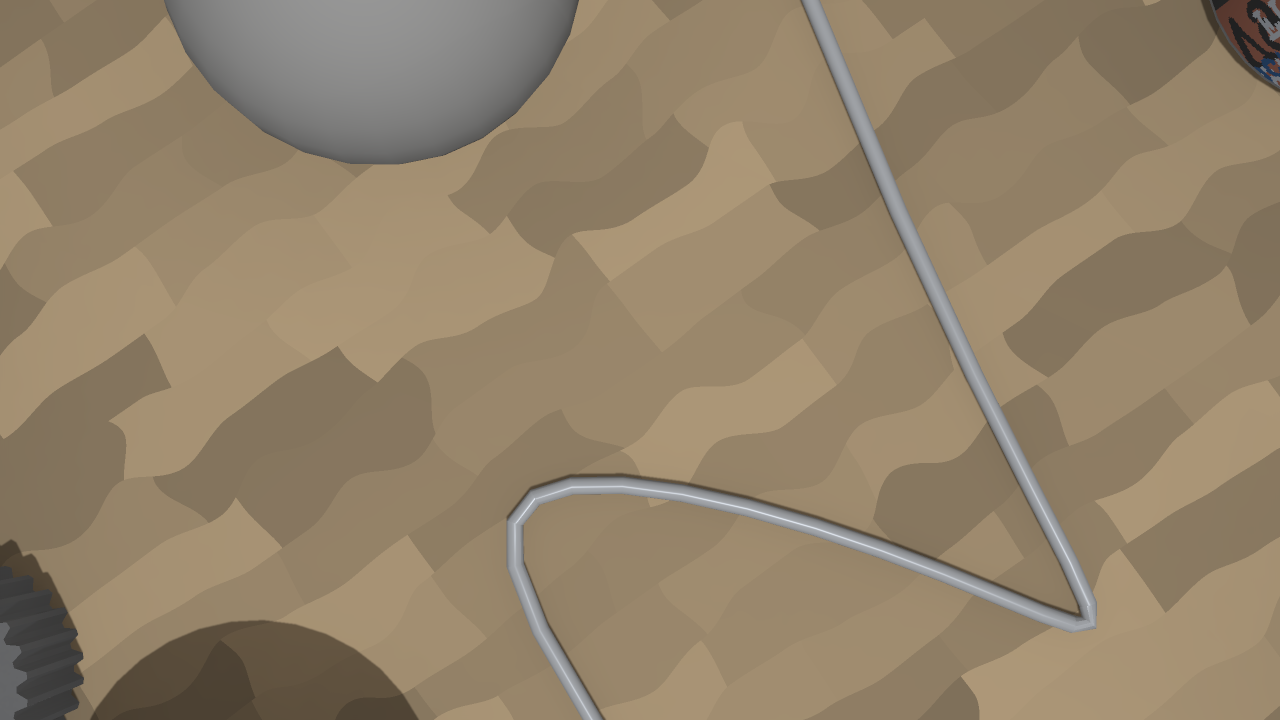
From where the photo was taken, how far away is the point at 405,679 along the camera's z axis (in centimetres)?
24.0

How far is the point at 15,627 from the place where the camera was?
0.22m

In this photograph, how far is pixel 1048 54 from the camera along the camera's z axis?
248 mm

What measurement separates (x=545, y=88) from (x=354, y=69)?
61 millimetres

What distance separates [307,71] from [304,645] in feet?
0.34

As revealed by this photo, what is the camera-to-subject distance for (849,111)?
0.24 meters

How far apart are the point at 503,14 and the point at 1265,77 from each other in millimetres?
141

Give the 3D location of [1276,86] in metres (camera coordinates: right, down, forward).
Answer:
(0.115, -0.050, 0.244)

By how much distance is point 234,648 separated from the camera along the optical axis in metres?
0.24

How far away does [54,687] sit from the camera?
0.23 meters

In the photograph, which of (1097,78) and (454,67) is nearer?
(454,67)

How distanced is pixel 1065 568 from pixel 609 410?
0.09 metres

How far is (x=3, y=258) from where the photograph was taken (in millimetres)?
245

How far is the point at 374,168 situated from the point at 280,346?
0.04 metres

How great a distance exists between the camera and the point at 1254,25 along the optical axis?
23.4cm

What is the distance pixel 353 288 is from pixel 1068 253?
0.429 feet

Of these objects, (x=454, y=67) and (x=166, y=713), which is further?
(x=166, y=713)

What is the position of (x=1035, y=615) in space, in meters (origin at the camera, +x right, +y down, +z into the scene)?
(0.070, 0.045, 0.238)

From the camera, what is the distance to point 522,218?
24.6cm

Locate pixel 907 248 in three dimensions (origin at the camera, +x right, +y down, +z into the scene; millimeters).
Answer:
(48, -20, 243)
